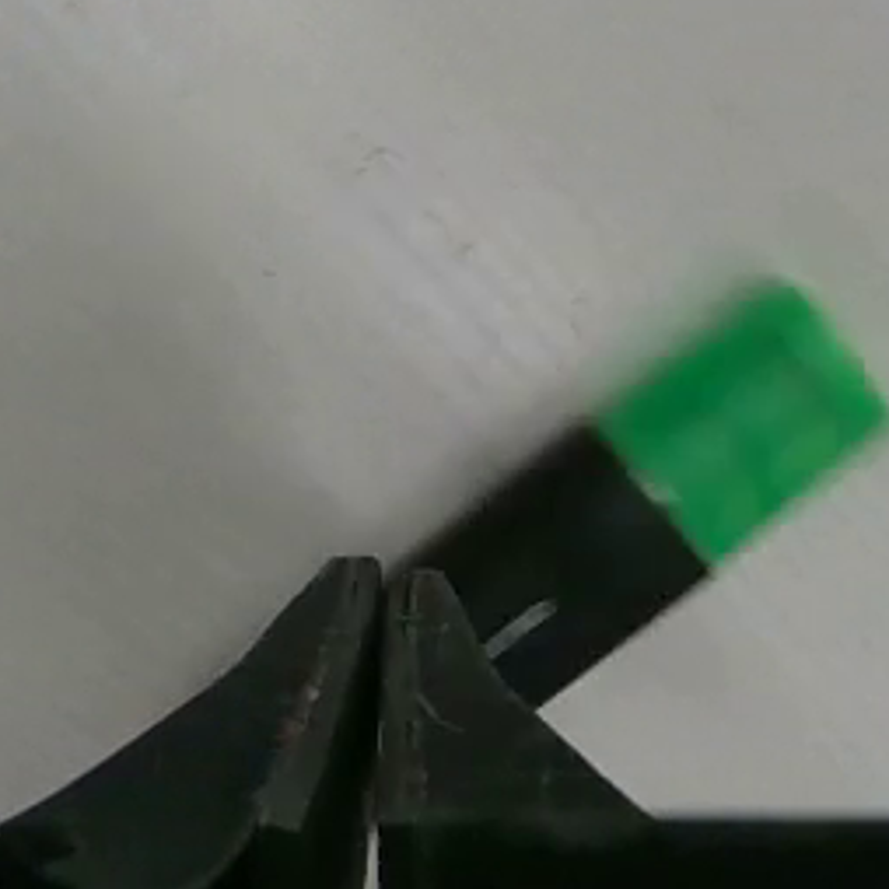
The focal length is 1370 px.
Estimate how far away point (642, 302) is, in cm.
18.2
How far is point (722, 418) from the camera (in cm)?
17.9
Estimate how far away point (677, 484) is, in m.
0.179
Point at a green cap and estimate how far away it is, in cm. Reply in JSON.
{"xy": [761, 411], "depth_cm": 18.0}
